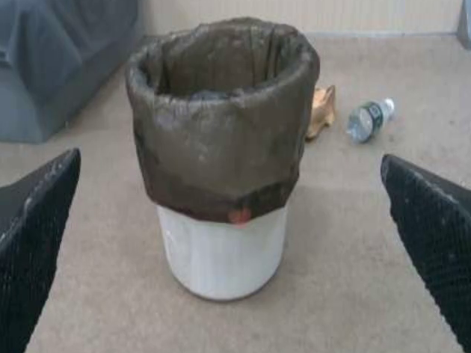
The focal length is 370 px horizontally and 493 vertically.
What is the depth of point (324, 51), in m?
1.280
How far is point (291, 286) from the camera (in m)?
0.548
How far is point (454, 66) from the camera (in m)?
1.099
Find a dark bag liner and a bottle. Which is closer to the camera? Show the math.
Dark bag liner: at (216, 115), depth: about 39.9 cm
Bottle: at (370, 115), depth: about 81.0 cm
Depths: 39.9 < 81.0
Closer: dark bag liner
